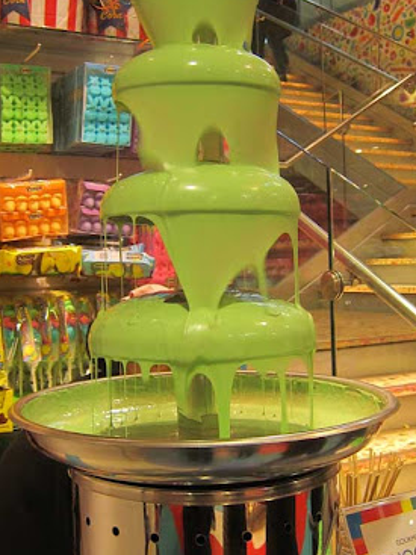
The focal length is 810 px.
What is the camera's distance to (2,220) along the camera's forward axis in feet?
8.76

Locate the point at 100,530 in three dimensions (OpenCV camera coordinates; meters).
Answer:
(-0.13, 0.31, 1.01)

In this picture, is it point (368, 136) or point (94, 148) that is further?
point (368, 136)

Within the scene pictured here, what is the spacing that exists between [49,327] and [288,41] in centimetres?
559

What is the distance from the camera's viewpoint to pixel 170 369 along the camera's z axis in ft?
3.90

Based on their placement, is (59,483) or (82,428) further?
(59,483)

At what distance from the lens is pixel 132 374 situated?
1251 millimetres

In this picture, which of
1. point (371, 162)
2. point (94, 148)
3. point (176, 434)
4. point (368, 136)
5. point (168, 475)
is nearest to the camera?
point (168, 475)

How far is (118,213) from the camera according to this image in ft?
3.63

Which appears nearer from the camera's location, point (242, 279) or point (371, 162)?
point (242, 279)

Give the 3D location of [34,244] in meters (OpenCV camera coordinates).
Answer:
(-0.60, -0.12, 2.78)

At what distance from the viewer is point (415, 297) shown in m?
4.22

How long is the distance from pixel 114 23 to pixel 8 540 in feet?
5.94

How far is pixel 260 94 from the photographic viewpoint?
1.11m

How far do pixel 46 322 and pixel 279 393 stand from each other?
1.62m

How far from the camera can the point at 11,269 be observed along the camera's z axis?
2679 millimetres

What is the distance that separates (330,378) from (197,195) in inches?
17.0

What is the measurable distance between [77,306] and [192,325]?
1.87m

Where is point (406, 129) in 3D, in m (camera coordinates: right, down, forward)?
(1.75, -1.31, 7.08)

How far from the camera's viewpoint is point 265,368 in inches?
41.7

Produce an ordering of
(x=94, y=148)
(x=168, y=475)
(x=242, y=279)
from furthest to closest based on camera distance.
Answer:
1. (x=94, y=148)
2. (x=242, y=279)
3. (x=168, y=475)

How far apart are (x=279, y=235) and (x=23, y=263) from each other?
5.67 feet

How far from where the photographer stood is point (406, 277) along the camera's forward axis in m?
4.58
